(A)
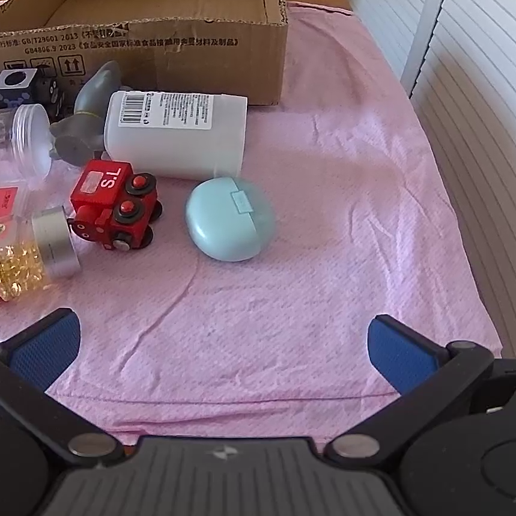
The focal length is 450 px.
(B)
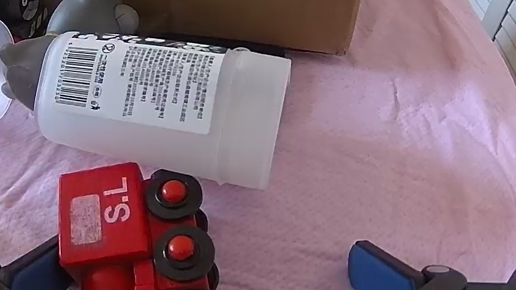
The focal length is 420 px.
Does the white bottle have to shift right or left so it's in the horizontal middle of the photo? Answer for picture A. right
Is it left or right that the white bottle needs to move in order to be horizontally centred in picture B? right
